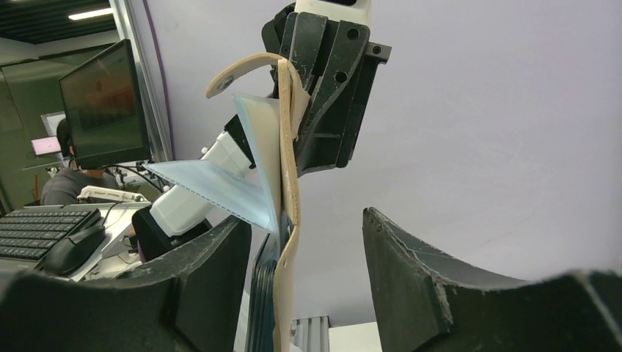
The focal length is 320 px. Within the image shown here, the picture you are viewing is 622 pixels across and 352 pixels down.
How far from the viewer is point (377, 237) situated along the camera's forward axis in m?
0.12

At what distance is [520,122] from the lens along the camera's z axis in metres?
0.67

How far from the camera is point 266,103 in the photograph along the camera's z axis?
0.445ft

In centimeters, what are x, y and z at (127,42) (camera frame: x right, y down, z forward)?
(-30.8, -22.8, 53.1)

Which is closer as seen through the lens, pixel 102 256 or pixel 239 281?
pixel 239 281

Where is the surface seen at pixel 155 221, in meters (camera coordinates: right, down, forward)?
(-0.207, 0.059, 0.427)

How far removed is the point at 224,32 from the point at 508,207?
73.0cm

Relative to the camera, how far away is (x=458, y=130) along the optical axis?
68.0 centimetres

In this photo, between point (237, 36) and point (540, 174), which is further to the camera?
point (540, 174)

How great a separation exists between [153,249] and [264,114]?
1.201 ft

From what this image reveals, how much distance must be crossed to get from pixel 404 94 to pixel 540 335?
0.68 metres

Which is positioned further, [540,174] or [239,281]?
[540,174]

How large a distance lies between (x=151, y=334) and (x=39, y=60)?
5.22 metres

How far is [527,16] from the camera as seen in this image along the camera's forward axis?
0.62m

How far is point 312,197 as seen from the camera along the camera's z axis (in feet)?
2.38

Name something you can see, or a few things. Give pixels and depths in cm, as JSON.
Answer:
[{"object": "card holder", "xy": [287, 183], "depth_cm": 13.6}]

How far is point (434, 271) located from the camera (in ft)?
0.24

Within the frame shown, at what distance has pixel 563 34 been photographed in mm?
623
